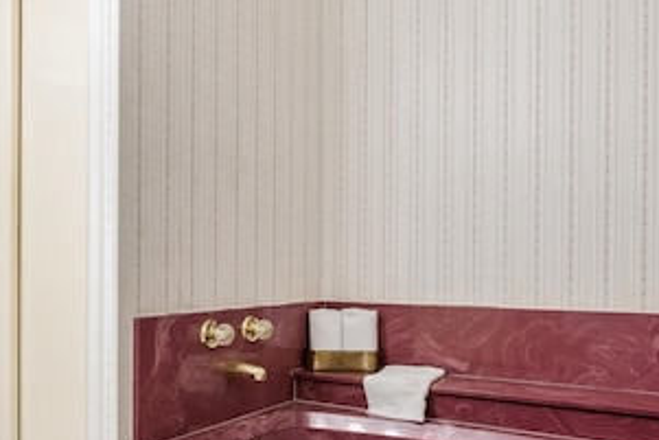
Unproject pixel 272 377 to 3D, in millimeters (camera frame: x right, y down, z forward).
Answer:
(-201, 553, 2139)

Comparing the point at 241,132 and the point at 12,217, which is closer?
the point at 241,132

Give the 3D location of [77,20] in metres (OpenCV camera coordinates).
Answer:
(-0.97, -0.76, 2.42)

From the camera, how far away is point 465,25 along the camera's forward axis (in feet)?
7.51

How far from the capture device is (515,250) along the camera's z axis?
214 centimetres

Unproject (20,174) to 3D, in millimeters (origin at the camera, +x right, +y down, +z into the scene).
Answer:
(-1255, -182, 2512)

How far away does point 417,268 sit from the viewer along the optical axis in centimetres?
233

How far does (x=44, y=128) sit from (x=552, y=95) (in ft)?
6.24

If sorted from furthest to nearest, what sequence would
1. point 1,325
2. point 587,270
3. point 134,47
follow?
point 1,325 > point 587,270 > point 134,47

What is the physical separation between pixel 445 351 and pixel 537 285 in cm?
39

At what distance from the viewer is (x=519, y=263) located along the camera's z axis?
2.13 metres

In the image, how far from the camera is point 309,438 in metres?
1.99

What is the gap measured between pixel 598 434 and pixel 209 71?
5.24 feet

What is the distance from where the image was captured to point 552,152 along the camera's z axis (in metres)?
2.11

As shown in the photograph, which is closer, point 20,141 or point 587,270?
point 587,270

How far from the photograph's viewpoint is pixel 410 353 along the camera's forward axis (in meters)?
2.28

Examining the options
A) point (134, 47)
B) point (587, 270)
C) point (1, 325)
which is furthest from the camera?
point (1, 325)

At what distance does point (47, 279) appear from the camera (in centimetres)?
242

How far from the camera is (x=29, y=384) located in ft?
7.99

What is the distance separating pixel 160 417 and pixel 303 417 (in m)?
0.55

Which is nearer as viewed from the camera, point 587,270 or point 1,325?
point 587,270

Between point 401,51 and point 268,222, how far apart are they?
84 cm

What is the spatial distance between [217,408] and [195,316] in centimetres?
30
